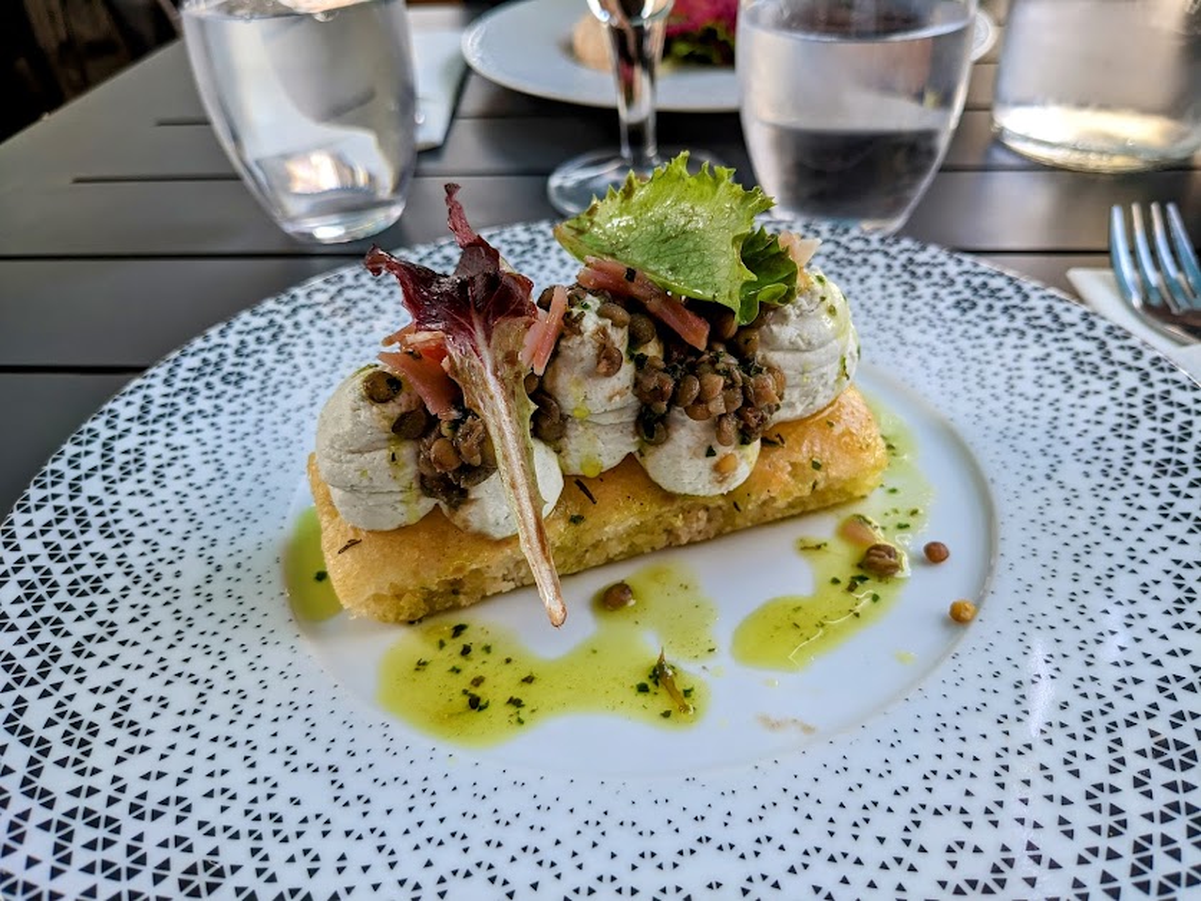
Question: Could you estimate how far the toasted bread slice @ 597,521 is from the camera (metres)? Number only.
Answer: 0.320

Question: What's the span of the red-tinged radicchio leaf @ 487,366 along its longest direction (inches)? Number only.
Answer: 3.7

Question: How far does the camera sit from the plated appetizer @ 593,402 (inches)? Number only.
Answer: 12.2

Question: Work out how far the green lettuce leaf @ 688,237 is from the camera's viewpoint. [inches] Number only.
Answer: 12.2

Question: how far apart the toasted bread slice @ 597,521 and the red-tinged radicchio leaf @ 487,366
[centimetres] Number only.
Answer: 4.9

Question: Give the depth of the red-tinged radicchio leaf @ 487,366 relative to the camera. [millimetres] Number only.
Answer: 292

